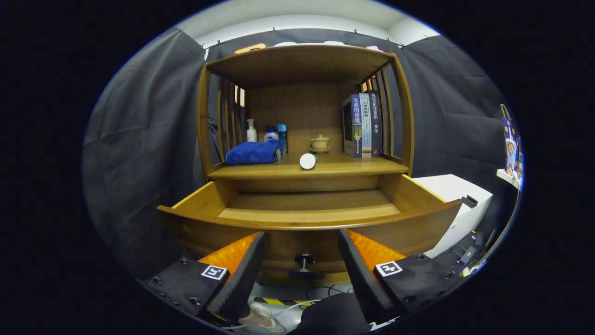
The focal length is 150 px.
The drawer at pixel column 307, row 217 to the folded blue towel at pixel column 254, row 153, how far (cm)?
28.4 cm
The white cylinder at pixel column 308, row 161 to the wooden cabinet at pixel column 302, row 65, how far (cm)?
42.3 cm
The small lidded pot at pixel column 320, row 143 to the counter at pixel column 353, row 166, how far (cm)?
26.2 cm
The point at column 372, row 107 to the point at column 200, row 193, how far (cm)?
61.7 cm
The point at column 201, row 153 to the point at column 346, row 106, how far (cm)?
55.7 cm
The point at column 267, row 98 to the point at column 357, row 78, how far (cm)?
45.0 cm
